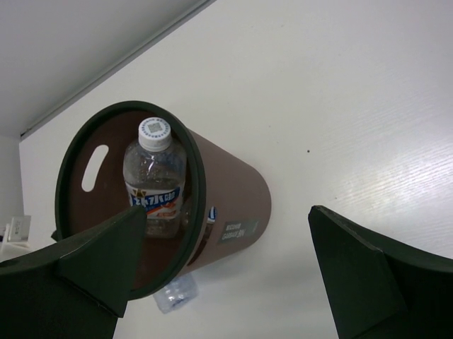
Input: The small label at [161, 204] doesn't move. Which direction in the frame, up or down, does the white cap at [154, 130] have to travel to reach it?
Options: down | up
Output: down
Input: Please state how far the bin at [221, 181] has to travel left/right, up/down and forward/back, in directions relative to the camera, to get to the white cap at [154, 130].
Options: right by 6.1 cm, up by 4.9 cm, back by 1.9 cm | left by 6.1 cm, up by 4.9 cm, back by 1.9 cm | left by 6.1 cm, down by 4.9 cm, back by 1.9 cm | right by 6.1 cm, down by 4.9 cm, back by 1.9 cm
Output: left by 6.1 cm, up by 4.9 cm, back by 1.9 cm
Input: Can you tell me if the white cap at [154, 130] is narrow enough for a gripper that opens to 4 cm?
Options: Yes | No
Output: Yes
